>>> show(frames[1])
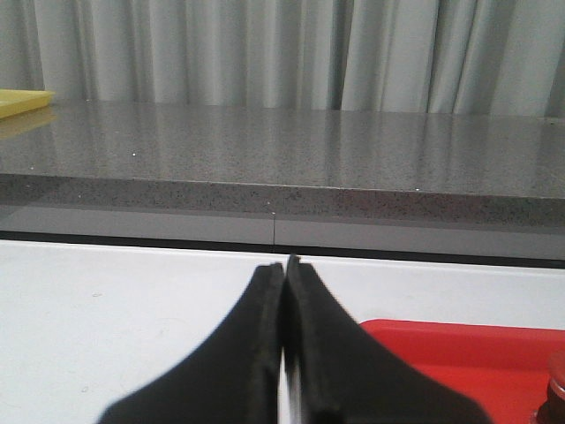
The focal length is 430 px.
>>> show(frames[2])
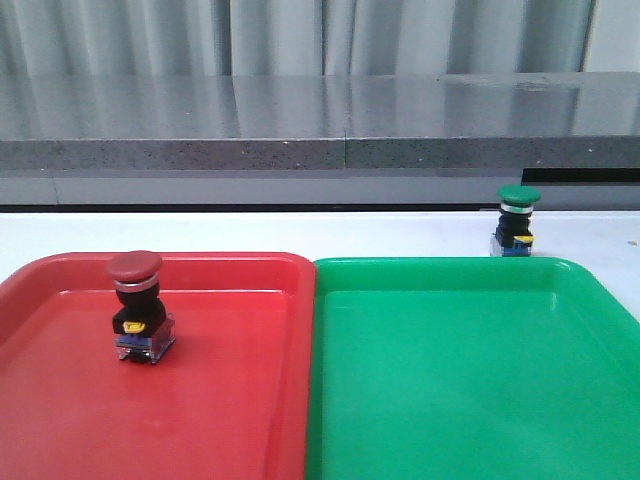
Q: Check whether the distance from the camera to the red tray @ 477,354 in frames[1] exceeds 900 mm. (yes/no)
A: No.
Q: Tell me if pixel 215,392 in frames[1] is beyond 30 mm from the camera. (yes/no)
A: Yes.
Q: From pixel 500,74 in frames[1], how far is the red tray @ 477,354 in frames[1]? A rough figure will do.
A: About 953 mm.
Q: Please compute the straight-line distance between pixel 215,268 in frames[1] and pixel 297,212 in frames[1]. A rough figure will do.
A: It's about 125 mm.
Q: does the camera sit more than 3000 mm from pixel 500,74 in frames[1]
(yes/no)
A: No.
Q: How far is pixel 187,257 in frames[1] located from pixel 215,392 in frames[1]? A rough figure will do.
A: ~515 mm
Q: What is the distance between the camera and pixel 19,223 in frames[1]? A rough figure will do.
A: Somewhere near 591 mm.
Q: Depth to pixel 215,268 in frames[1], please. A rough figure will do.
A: 536 mm, roughly.
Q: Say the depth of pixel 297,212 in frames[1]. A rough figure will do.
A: Pixel 297,212 in frames[1] sits about 554 mm away.
